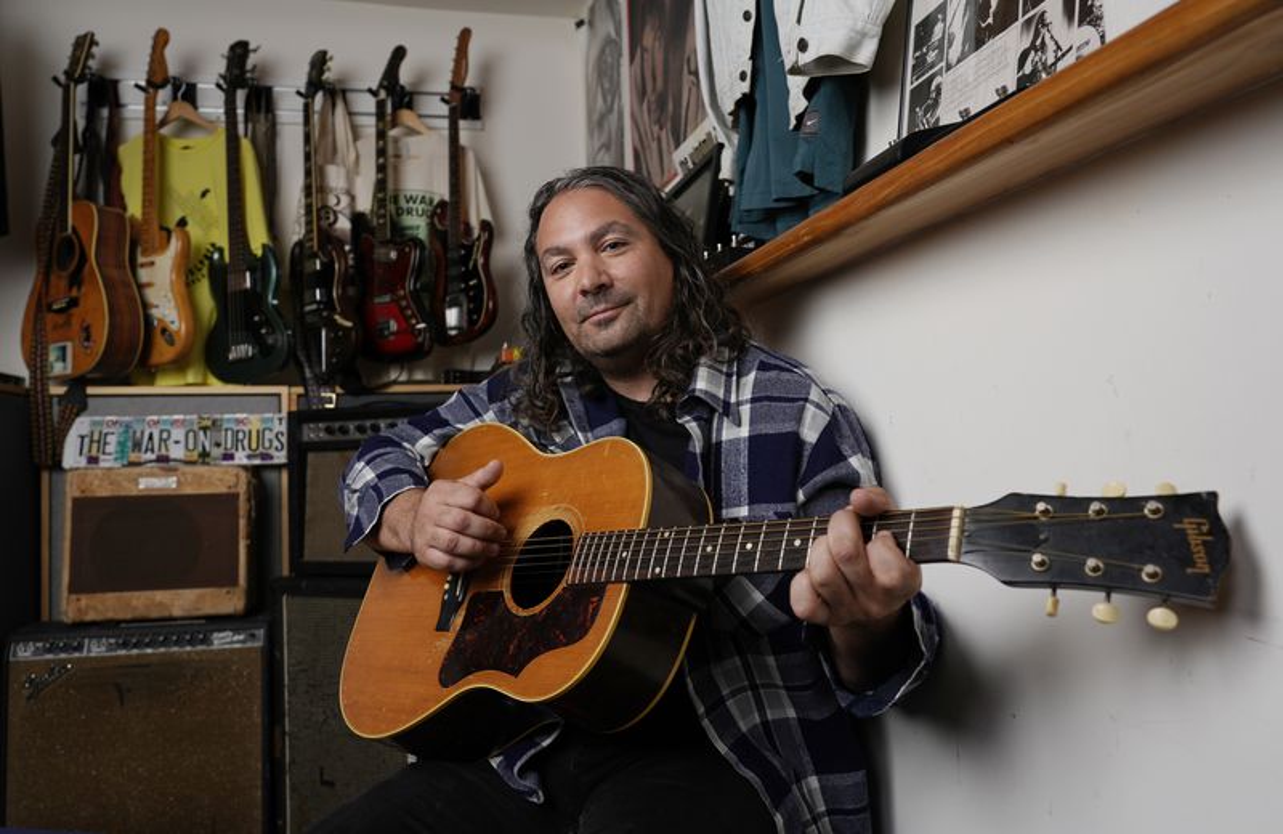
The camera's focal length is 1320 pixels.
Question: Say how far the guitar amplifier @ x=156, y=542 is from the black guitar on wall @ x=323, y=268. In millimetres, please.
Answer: Roughly 807 millimetres.

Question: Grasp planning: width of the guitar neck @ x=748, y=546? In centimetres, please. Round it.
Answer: Roughly 6 centimetres.

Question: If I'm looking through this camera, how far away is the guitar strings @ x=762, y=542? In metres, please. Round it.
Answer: Roughly 1.51 metres.

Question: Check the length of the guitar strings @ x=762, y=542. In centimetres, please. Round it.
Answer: Roughly 81 centimetres.

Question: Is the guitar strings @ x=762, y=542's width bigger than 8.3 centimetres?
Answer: No.

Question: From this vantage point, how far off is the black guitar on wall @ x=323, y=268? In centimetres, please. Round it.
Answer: Roughly 340 centimetres.

